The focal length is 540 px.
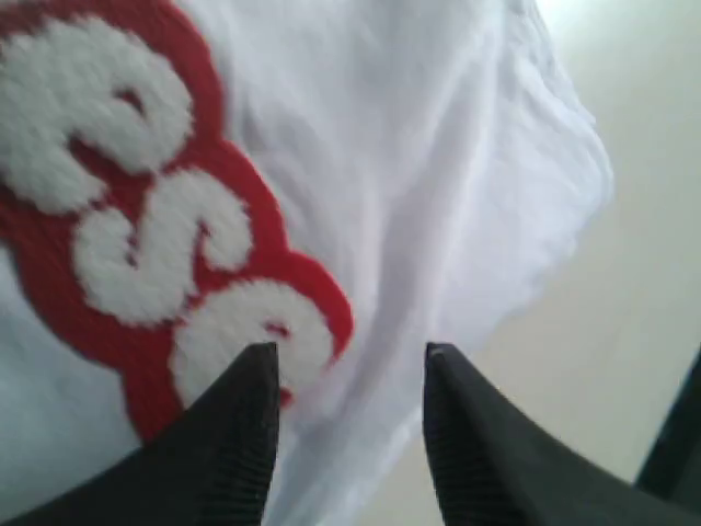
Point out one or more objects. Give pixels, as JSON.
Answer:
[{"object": "band", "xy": [133, 219]}]

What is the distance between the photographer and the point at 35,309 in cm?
13.7

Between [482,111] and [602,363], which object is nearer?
[482,111]

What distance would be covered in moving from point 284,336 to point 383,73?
0.335 feet

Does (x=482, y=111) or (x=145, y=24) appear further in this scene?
(x=482, y=111)

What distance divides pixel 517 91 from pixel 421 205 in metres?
0.093

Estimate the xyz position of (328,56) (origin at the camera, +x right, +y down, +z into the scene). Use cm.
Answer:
(-0.7, -6.1, 18.2)

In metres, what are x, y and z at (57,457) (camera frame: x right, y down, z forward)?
(-0.076, 0.057, 0.142)

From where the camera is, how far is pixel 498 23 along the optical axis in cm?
25.2

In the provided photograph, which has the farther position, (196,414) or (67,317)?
(67,317)

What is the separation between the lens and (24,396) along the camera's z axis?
5.48 inches

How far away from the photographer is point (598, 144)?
0.309 m

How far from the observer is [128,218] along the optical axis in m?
0.148

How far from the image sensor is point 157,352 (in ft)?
0.502

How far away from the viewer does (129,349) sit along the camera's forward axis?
0.150 metres

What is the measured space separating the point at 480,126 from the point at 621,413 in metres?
0.206

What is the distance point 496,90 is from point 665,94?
19.6 centimetres

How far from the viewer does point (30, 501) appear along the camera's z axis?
0.138 m
